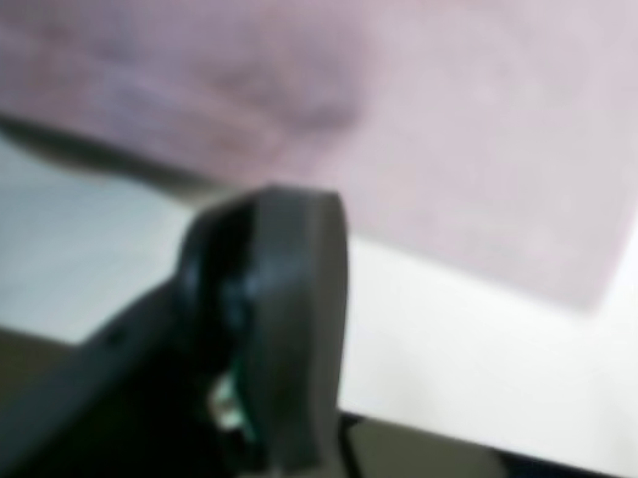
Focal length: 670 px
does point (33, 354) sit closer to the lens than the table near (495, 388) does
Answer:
no
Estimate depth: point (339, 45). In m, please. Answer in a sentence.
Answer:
The z-distance from the camera to point (339, 45) is 0.160 m.
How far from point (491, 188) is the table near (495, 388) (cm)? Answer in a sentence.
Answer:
Point (491, 188) lies at a distance from the table near (495, 388) of about 6.2 cm.
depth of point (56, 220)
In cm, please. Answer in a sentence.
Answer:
The depth of point (56, 220) is 16.5 cm.
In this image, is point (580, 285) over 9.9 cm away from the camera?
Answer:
yes
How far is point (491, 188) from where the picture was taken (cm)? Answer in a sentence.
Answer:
The camera is separated from point (491, 188) by 17.5 cm.
